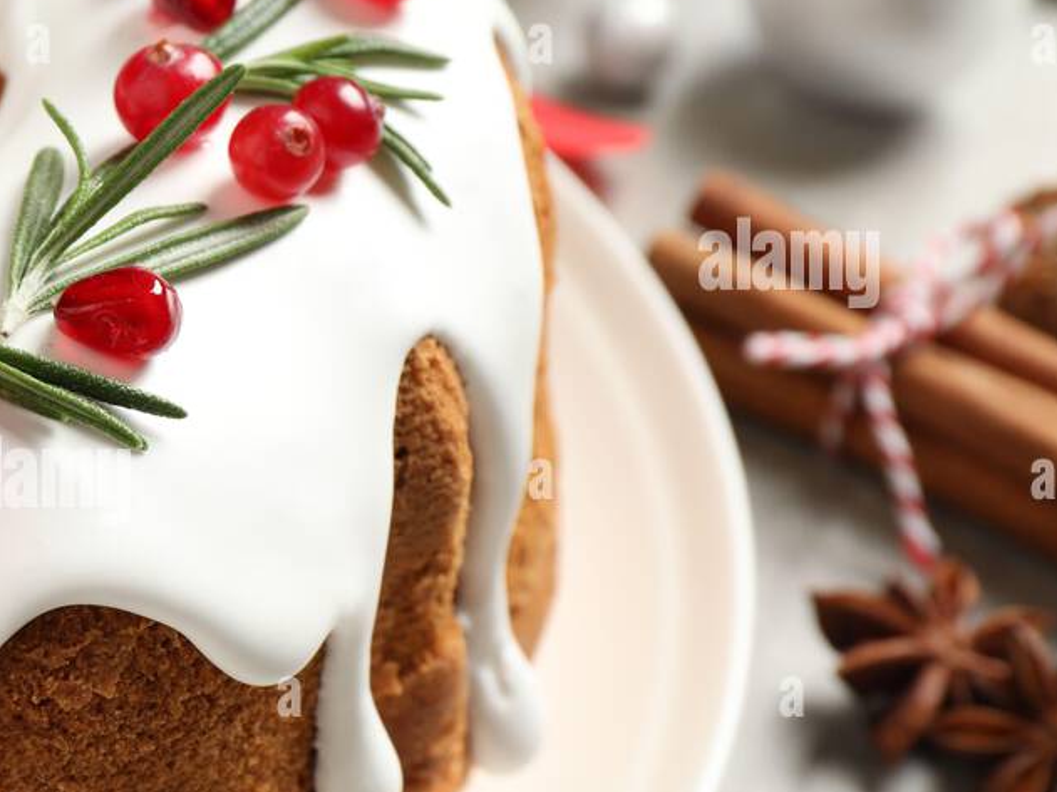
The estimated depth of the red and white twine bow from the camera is 19.3 in.
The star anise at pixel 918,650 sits 18.0 in from the camera.
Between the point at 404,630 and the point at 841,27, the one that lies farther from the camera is the point at 841,27.
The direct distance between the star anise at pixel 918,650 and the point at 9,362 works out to 6.2 in.
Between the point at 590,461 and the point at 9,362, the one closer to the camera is the point at 9,362.
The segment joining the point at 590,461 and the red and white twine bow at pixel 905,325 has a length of 2.3 in.
